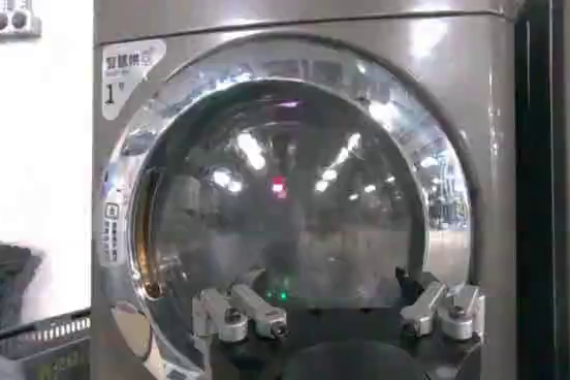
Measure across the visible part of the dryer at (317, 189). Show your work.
Physical size: about 67.7 cm
Edge pixels: (93, 189), (514, 190)
Size in the image = sqrt((514 - 93)^2 + (190 - 189)^2) = 421 px
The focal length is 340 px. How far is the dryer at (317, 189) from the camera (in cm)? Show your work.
Distance from the camera = focal length * physical size / size in the image = 340 * 67.7 / 421 = 54.7 cm
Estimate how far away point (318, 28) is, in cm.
52.1
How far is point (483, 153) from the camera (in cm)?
50.0
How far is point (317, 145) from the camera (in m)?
0.56
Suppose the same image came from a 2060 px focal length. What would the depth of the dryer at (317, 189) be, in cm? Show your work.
Distance from the camera = focal length * physical size / size in the image = 2060 * 67.7 / 421 = 331.3 cm
